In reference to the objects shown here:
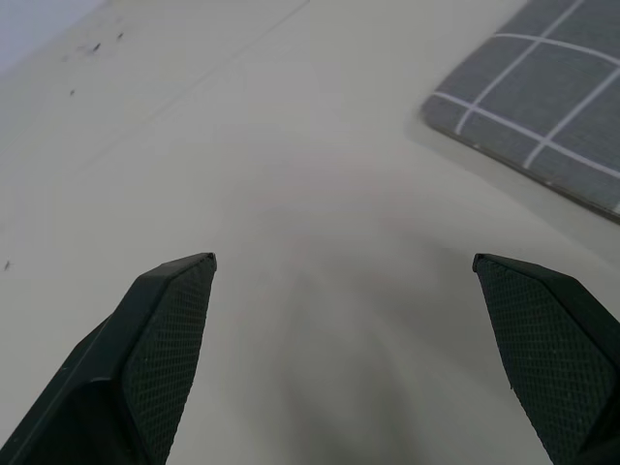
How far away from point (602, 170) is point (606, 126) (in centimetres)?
1.8

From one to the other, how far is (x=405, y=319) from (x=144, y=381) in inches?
3.39

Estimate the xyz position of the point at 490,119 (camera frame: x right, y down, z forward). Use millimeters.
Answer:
(72, -45, 150)

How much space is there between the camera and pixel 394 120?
0.183 meters

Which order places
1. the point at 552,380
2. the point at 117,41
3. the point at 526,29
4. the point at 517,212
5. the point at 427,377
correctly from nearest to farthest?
the point at 552,380 < the point at 427,377 < the point at 517,212 < the point at 526,29 < the point at 117,41

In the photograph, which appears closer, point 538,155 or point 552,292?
point 552,292

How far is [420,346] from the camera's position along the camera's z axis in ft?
0.386

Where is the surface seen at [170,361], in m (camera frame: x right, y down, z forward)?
(-0.026, 0.024, 0.071)

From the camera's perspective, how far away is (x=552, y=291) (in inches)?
2.83

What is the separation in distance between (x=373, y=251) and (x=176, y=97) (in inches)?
8.46

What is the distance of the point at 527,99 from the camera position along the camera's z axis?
0.146 metres

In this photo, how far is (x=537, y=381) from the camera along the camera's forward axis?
0.244 feet

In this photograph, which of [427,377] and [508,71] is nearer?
[427,377]

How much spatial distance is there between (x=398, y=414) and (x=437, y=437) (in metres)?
0.014

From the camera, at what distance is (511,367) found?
8.3 cm

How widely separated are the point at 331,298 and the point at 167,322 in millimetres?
78

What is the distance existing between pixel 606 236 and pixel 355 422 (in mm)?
97

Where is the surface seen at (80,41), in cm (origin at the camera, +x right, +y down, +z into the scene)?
(-28.9, -24.4, 47.8)

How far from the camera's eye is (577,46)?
14.8 cm

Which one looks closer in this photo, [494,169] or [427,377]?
[427,377]

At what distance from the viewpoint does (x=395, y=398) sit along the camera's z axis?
0.114 metres

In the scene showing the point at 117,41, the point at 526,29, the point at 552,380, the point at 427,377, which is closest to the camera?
the point at 552,380

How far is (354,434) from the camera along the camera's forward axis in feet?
0.372
